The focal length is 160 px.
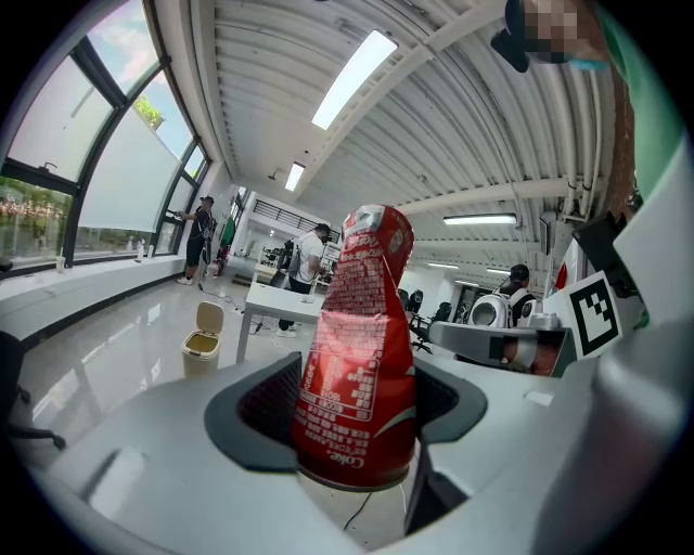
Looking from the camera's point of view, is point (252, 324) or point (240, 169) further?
point (240, 169)

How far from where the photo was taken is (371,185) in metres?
2.93

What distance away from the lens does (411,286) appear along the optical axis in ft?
17.27

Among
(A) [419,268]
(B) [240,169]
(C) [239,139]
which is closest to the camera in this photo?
(C) [239,139]

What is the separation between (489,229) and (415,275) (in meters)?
2.80

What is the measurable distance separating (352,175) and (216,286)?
11.523ft

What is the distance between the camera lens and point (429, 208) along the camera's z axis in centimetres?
270.3

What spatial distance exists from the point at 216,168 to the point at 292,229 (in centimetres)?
294.7

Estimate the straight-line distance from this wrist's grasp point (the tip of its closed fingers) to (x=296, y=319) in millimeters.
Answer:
932

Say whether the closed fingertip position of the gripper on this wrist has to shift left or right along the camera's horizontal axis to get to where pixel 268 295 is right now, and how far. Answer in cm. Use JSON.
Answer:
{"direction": "left", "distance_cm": 55.9}

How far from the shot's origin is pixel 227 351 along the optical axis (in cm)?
128.6

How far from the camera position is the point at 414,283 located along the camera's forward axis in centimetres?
523.5

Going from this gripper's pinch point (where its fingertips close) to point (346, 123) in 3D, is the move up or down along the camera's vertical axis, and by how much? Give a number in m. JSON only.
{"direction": "up", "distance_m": 1.767}

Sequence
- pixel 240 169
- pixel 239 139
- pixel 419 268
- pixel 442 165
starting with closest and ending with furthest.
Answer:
1. pixel 442 165
2. pixel 239 139
3. pixel 240 169
4. pixel 419 268

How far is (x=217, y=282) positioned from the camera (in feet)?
10.45

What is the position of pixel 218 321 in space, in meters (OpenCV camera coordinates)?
(-0.841, 0.304, 0.899)

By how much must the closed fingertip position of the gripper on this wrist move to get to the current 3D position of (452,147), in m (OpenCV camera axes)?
(1.250, -1.566, 1.333)

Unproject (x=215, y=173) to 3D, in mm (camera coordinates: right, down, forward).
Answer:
(-2791, -2168, 2601)

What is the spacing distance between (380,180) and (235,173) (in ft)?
12.61

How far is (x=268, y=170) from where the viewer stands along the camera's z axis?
328.6cm

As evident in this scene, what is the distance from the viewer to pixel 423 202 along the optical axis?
274.8cm

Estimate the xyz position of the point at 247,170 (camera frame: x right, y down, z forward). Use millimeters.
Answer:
(-2535, -2704, 3425)

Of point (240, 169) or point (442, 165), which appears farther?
point (240, 169)

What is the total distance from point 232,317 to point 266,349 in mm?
858

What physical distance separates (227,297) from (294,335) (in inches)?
61.07

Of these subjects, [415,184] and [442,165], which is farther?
[415,184]

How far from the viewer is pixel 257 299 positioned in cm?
91.6
